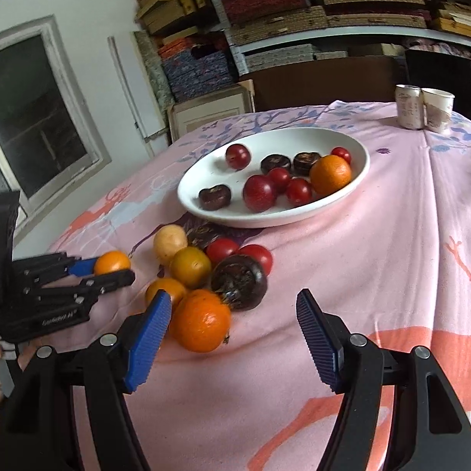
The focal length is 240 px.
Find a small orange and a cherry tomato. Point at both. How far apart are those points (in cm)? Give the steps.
Small orange: at (330, 174), depth ~ 21.7 cm
Cherry tomato: at (238, 157), depth ~ 34.9 cm
Gap in the image plane ~ 10.6 cm
Depth gap = 34.9 - 21.7 = 13.2 cm
Straight-line distance = sqrt(gap in the image plane**2 + depth gap**2) = sqrt(10.6**2 + 13.2**2) = 16.9 cm
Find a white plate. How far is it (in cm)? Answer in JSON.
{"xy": [210, 171], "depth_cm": 37.6}
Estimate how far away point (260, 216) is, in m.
0.208
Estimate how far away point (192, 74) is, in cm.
136.1
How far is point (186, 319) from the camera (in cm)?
14.3
